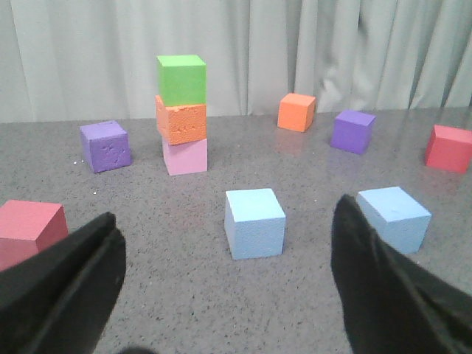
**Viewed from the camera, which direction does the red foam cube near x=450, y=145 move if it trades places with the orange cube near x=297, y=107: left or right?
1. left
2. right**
1. left

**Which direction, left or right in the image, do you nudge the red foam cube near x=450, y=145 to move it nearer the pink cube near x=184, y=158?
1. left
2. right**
1. left

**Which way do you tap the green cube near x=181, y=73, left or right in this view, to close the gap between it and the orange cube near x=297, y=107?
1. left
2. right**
2. right

